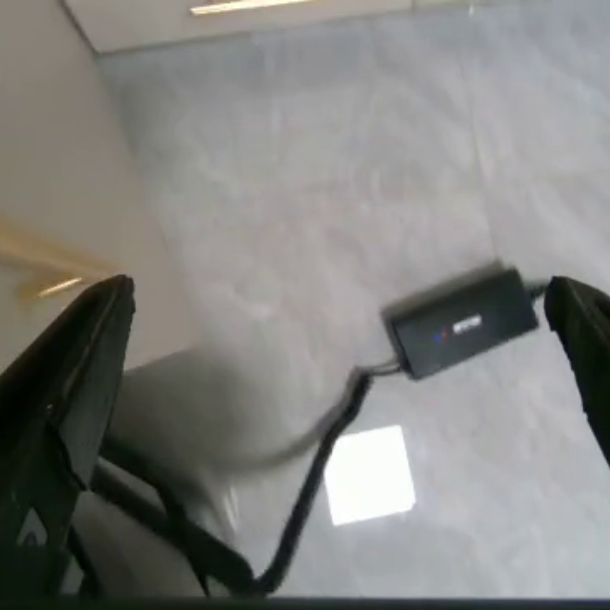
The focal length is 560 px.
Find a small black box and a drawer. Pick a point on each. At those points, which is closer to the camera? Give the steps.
Small black box: pixel (471, 314), depth ~ 77.4 cm
Drawer: pixel (122, 24), depth ~ 63.9 cm
Comparison: 63.9 < 77.4
Closer: drawer
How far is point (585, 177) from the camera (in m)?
0.854
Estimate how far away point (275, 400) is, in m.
0.799
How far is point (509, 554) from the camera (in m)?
0.815
